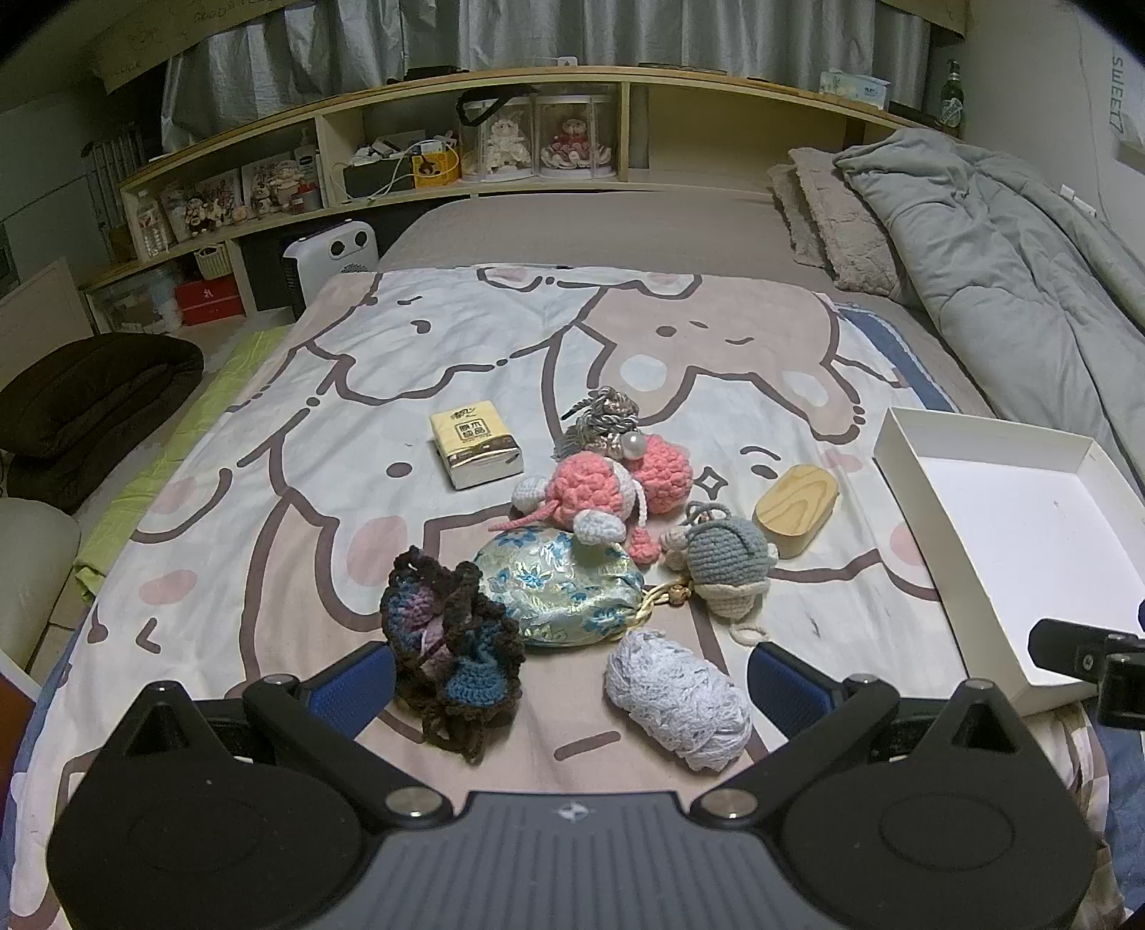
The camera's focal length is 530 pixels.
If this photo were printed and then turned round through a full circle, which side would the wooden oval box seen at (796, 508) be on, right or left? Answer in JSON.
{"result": "right"}
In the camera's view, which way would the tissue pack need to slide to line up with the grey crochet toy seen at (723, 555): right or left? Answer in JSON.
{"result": "right"}
